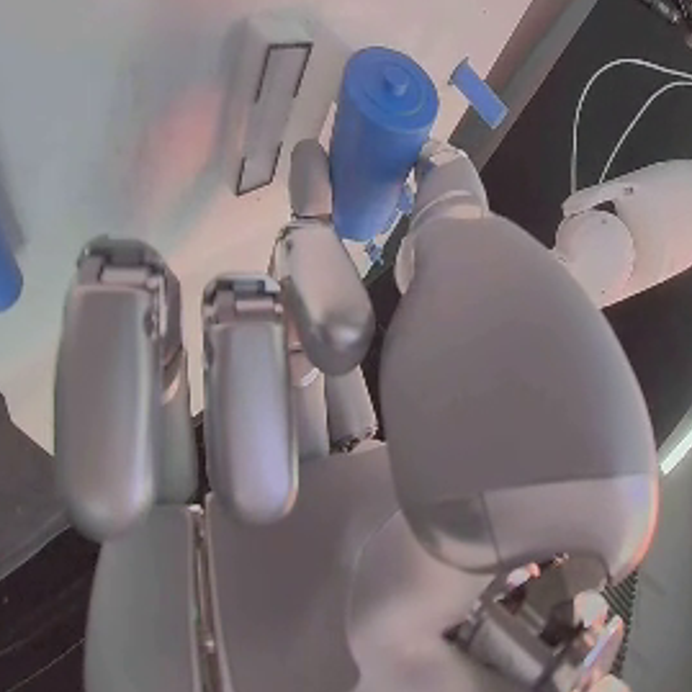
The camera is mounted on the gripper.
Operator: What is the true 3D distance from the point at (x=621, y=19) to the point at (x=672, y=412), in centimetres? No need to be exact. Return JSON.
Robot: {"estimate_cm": 96}
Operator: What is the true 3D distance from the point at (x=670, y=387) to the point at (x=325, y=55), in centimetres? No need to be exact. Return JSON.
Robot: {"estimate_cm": 121}
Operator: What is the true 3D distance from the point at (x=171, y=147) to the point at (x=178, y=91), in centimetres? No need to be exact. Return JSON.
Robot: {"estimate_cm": 2}
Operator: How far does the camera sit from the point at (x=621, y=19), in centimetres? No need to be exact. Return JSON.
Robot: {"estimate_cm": 38}
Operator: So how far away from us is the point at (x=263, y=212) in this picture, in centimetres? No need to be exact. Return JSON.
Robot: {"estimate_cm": 18}
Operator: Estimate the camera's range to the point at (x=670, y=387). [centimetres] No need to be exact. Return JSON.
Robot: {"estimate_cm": 78}
